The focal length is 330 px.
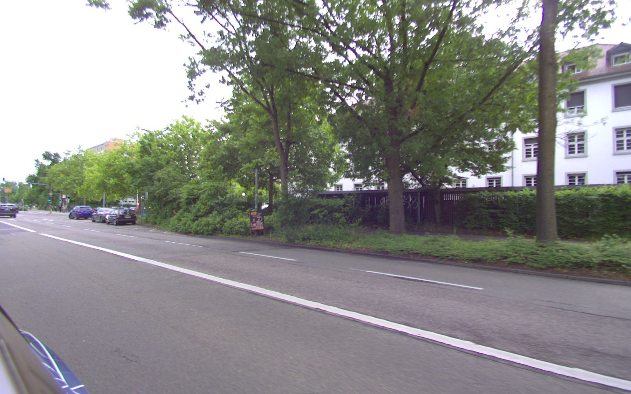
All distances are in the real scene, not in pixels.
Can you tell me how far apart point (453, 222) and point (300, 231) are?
1100 centimetres

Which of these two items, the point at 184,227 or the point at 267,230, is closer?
the point at 267,230

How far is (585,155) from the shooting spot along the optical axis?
25821 mm

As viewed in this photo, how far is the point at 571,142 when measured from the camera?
87.3 feet

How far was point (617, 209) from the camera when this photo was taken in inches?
543

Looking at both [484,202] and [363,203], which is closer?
[484,202]

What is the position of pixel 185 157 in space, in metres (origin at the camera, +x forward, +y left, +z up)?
(41.10, 15.63, 4.73)

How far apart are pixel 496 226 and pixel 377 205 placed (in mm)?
7603

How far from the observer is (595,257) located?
25.3 feet

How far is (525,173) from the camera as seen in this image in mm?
28422

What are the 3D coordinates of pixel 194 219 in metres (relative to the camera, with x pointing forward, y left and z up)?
(20.19, 7.14, -1.40)

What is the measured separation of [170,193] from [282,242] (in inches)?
527

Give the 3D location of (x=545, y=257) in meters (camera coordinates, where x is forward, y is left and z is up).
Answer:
(8.17, -5.86, -1.49)

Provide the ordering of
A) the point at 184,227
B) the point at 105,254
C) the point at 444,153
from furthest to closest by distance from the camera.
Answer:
the point at 184,227, the point at 444,153, the point at 105,254

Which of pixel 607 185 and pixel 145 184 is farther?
pixel 145 184

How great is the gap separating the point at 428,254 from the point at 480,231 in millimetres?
9172

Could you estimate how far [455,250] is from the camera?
9798mm

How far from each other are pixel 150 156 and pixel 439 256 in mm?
27825

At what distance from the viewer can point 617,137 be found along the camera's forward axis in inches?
978

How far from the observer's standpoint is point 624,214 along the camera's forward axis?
44.6 ft

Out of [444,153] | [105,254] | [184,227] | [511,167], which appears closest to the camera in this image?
[105,254]

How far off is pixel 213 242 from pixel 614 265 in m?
14.5

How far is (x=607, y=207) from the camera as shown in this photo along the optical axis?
15.5 meters
